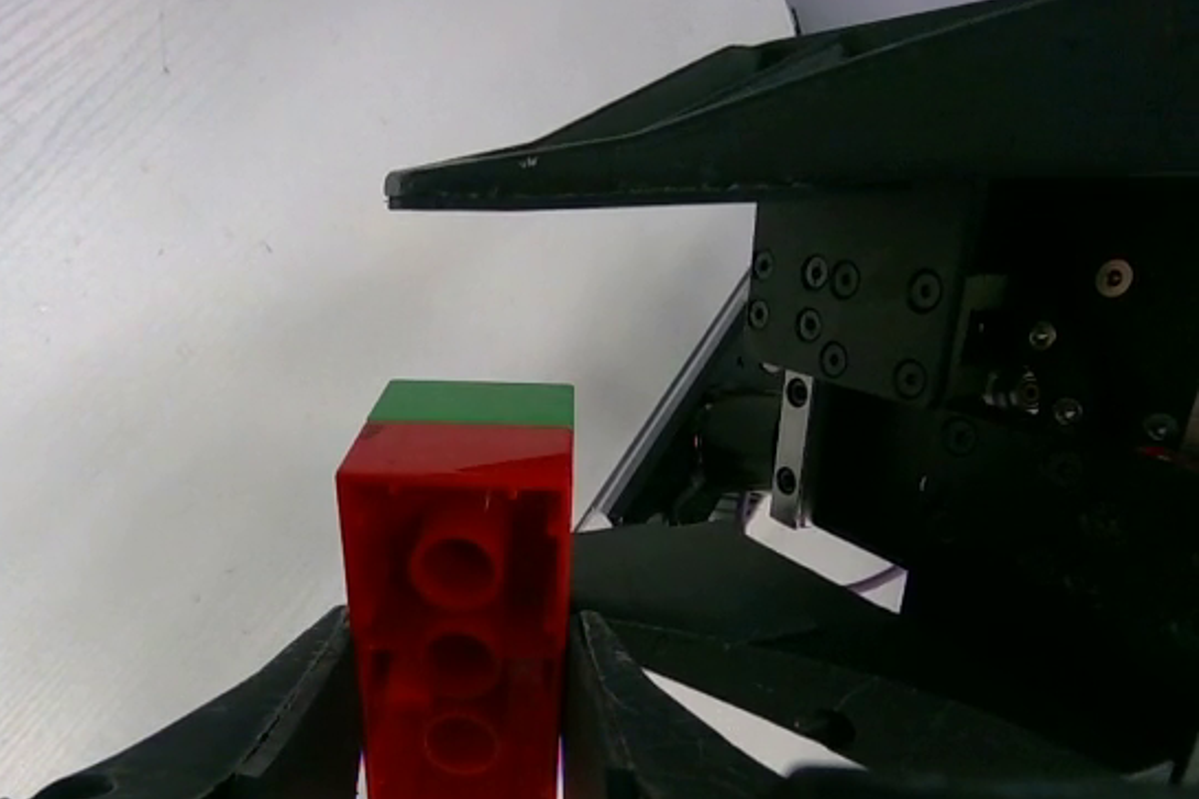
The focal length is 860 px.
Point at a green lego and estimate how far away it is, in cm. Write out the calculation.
Position in the image: (474, 403)
Endpoints: (377, 401), (573, 406)
Size in the image = √((573 − 377)² + (406 − 401)²) = 196 px
Real size ≈ 3.1 cm
Distance = focal length × real size ÷ size in the image = 860 × 3.1 ÷ 196 = 13.6 cm
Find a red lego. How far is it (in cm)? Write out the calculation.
Position in the image: (456, 650)
Endpoints: (348, 601), (568, 605)
Size in the image = √((568 − 348)² + (605 − 601)²) = 220 px
Real size ≈ 3.1 cm
Distance = focal length × real size ÷ size in the image = 860 × 3.1 ÷ 220 = 12.1 cm
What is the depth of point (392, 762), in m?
0.135
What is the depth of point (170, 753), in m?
0.085
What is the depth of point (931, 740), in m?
0.134
